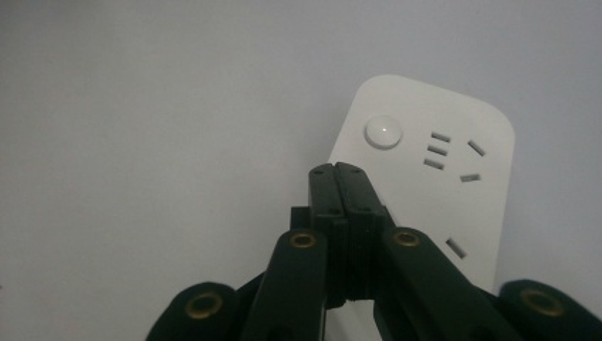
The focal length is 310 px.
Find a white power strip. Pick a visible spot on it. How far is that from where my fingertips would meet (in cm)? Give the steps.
Where the fingertips would meet: pixel (324, 188), depth ≈ 11.2 cm
White power strip: pixel (439, 176), depth ≈ 12.3 cm
Forward = object depth − fingertip depth = 12.3 − 11.2 = 1.1 cm
Right of the fingertips ≈ 4.6 cm
Down from the fingertips ≈ -0.4 cm
Straight-line distance = √(forward² + right² + down²) = √(1.1² + 4.6² + (-0.4)²) = 4.7 cm
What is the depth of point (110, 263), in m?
0.138
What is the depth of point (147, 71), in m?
0.181
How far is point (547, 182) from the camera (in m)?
0.153
